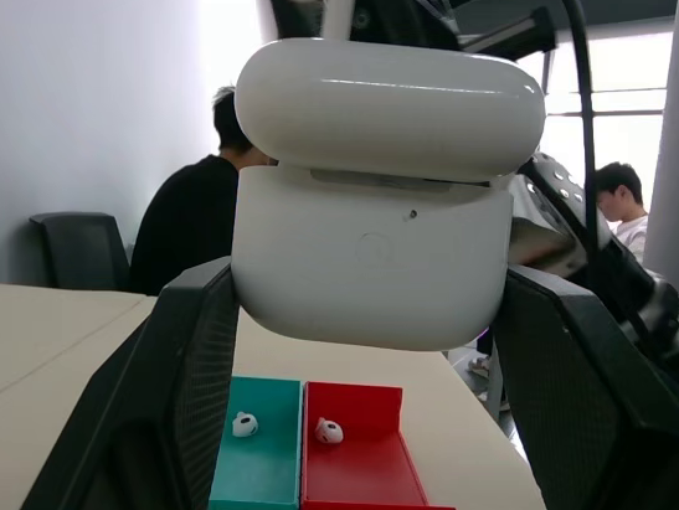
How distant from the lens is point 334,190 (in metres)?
0.09

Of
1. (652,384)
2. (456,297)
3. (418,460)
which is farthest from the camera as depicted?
(418,460)

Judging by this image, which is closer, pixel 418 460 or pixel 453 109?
pixel 453 109

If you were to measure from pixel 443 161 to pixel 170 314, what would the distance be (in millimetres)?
48

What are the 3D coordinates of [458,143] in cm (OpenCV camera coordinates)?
(1.8, -1.7, 7.5)

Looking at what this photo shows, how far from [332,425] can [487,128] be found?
0.33 meters

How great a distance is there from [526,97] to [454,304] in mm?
36

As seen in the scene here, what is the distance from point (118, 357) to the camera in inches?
2.60

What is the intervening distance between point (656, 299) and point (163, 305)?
0.959ft

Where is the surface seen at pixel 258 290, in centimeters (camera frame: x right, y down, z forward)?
(-1.5, 0.7, 8.9)

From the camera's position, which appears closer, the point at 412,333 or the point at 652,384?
the point at 652,384

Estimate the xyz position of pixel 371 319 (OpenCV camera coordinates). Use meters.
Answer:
(0.006, 0.011, 0.088)

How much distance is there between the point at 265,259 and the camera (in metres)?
0.09

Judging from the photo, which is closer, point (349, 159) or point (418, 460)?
point (349, 159)

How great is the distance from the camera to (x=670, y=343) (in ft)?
0.90

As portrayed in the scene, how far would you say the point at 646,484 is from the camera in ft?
0.20

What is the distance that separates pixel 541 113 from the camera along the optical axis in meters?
0.08

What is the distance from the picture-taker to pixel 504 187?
0.293ft

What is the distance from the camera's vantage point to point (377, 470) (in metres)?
0.36

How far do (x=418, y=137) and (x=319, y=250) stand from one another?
26mm

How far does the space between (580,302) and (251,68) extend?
0.203 feet

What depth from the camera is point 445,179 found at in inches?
3.28

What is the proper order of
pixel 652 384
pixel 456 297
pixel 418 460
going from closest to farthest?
pixel 652 384 < pixel 456 297 < pixel 418 460
